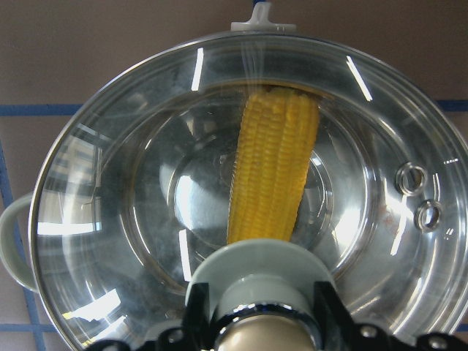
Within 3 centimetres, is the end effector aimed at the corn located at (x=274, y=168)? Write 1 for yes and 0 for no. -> 0
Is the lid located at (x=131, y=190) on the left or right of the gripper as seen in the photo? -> left
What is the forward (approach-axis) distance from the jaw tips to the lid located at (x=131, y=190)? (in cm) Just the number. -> 8.0
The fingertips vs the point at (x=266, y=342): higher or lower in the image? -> higher
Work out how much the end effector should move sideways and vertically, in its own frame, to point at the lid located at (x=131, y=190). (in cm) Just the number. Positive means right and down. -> (-8.4, -4.1)
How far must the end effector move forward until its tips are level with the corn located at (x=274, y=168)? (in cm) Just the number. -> 6.0
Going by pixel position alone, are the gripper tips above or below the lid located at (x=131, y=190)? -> below
